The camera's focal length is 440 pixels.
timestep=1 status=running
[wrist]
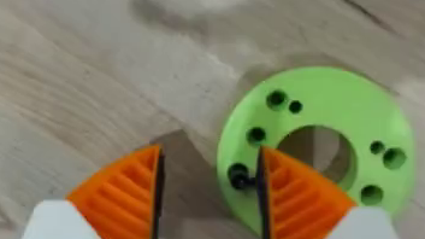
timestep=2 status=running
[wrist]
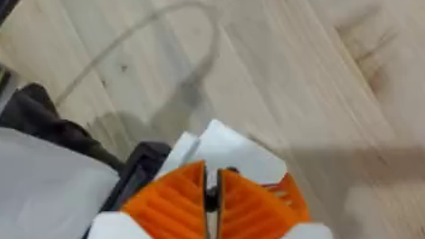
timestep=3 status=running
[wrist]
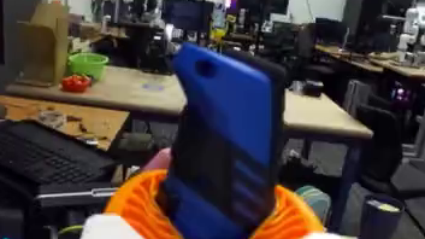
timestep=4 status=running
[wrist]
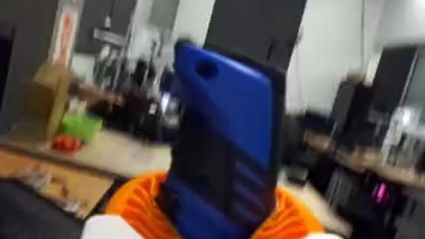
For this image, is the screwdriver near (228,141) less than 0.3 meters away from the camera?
Yes
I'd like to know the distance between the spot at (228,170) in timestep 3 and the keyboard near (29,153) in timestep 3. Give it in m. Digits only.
1.015
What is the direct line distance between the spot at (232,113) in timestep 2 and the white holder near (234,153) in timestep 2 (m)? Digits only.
0.192
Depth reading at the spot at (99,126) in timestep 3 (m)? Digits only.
1.750
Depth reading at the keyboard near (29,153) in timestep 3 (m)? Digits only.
1.072
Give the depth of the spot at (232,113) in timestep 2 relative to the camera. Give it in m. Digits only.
0.439
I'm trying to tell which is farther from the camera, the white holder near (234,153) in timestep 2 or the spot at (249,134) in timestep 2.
spot at (249,134) in timestep 2
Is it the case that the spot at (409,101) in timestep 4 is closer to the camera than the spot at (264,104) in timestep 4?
No
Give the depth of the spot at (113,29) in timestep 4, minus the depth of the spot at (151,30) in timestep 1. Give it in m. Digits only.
5.662
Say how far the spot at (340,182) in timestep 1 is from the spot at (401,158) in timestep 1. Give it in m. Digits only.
0.031
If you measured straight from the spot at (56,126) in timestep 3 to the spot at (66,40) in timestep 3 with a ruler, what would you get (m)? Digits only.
0.986
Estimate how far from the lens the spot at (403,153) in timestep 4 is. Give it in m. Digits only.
4.872
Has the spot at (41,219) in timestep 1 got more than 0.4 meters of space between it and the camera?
No
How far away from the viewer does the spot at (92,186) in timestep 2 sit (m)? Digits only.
0.239
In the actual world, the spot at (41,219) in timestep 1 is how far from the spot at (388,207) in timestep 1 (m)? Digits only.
0.148
